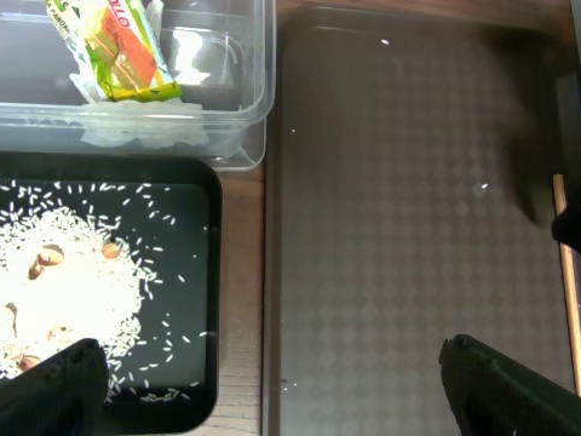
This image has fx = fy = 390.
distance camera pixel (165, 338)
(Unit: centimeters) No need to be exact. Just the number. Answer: 29
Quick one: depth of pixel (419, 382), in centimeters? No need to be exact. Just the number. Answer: 32
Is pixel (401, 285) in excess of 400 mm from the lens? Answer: no
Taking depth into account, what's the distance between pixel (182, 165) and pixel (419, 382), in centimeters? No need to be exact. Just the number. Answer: 26
